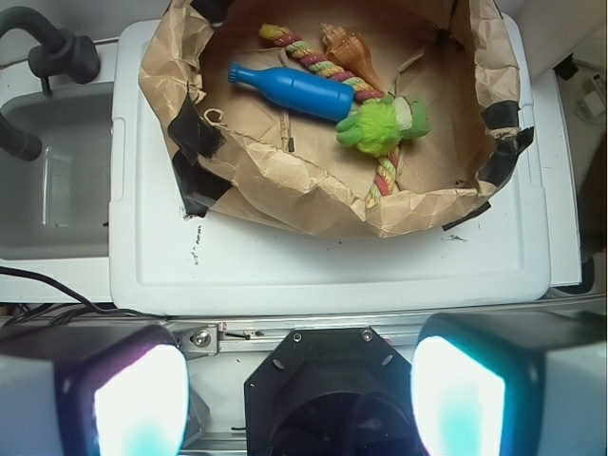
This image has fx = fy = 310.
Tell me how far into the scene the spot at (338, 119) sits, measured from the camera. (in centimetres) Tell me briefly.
About 30 centimetres.

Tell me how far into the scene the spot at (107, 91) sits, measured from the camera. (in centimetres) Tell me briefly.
About 35 centimetres.

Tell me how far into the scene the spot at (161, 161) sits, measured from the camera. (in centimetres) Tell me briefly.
About 32 centimetres.

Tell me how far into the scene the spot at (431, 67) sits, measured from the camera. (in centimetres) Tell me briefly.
About 30 centimetres.

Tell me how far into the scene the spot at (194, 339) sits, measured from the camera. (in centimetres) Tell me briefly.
About 31 centimetres.

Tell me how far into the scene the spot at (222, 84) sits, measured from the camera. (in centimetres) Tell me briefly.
About 33 centimetres.

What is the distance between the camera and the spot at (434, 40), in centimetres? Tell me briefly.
About 30 centimetres.

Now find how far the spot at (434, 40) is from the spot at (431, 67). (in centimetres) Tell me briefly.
About 3 centimetres, straight-line.

